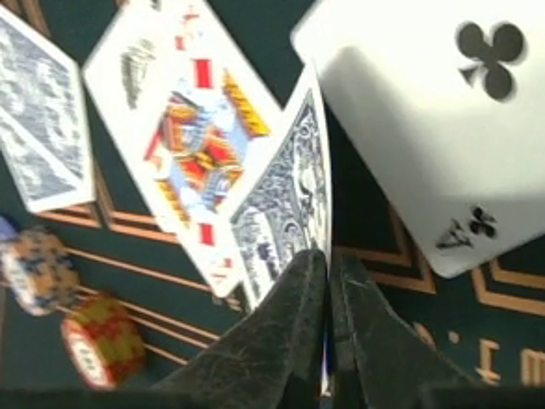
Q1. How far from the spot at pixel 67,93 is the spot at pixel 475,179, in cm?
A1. approximately 18.4 cm

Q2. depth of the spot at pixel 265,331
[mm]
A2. approximately 101 mm

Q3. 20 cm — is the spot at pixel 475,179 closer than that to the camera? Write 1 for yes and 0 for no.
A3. 1

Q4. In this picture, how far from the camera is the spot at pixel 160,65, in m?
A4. approximately 0.216 m

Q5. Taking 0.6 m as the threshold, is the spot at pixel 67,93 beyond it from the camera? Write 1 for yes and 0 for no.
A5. 0

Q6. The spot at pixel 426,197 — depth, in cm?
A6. approximately 15.1 cm

